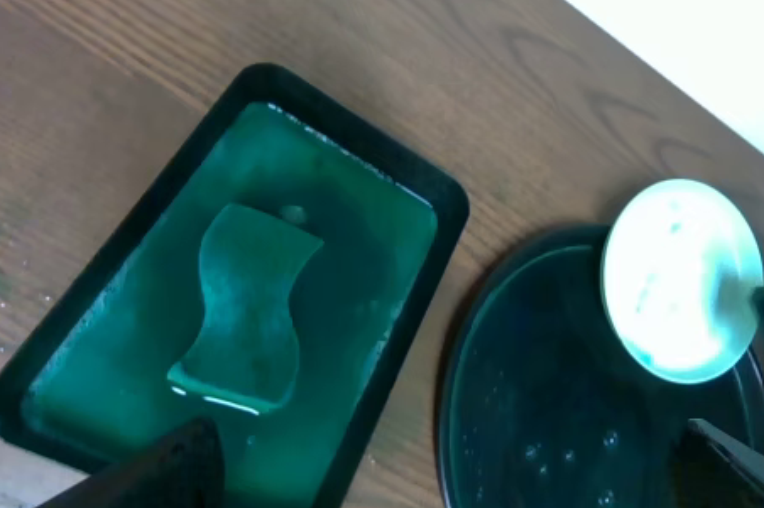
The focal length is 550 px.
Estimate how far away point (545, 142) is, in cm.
51.9
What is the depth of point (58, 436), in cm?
29.3
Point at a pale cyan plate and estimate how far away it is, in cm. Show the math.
Location: (683, 267)
Edge pixels: (682, 179), (682, 382)
Apparent span = 382 - 179 = 203 px
True span: about 18.7 cm
Depth = focal length * true span / apparent span = 550 * 18.7 / 203 = 50.7 cm
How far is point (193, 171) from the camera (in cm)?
36.4
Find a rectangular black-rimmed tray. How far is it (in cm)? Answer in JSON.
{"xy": [266, 85], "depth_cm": 38.7}
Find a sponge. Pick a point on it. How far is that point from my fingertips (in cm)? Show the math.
Where the fingertips would meet: pixel (442, 448), depth: about 9.5 cm
Sponge: pixel (235, 370), depth: about 34.2 cm
Forward = object depth - fingertip depth = 34.2 - 9.5 = 24.7 cm
Right of the fingertips: about -13.1 cm
Down from the fingertips: about 3.9 cm
Total distance = sqrt(forward^2 + right^2 + down^2) = sqrt(24.7^2 + (-13.1)^2 + 3.9^2) = 28.2 cm
